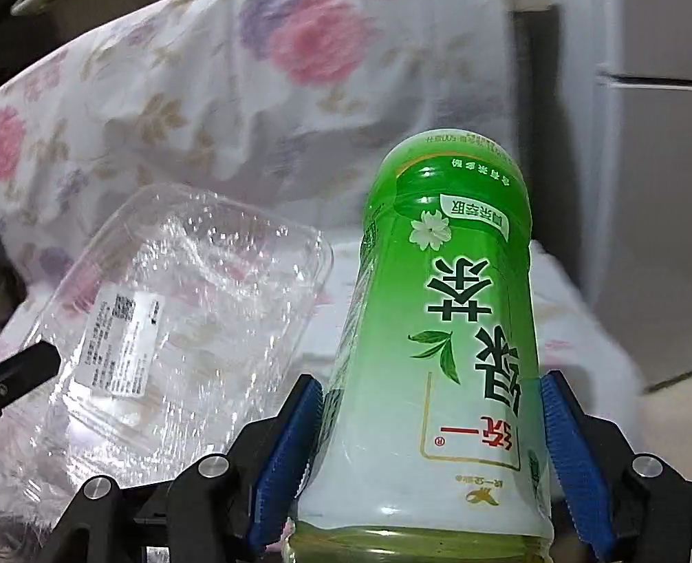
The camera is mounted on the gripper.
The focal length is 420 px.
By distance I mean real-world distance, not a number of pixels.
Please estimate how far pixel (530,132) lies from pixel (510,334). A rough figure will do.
Taking depth into account, pixel (530,132) and pixel (510,334) are 23 inches apart.
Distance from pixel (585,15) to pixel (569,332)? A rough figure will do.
Going straight from pixel (569,332) to pixel (585,15) covers 16 inches.
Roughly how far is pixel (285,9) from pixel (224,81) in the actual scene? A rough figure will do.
The segment joining pixel (285,9) and pixel (224,81) has a length of 4 inches.
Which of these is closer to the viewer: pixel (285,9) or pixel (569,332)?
Between pixel (285,9) and pixel (569,332), the lens is nearest to pixel (569,332).
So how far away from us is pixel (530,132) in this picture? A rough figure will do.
Relative to the camera, pixel (530,132) sits at a depth of 23 inches.
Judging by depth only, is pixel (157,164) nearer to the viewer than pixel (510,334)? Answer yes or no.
No.
